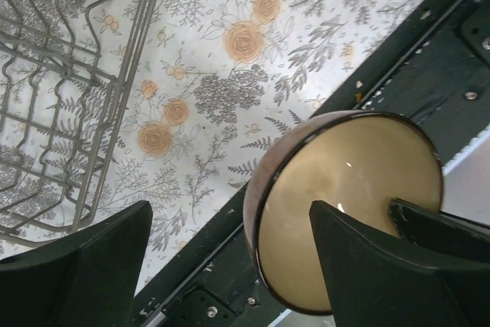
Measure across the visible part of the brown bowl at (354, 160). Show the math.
Actual span: about 11.7 cm
Opposite edges: (258, 271), (412, 123)
Apparent span = sqrt((412 - 258)^2 + (271 - 123)^2) = 214 px
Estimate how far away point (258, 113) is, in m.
0.330
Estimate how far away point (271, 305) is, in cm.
38.7
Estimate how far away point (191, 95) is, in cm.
32.7
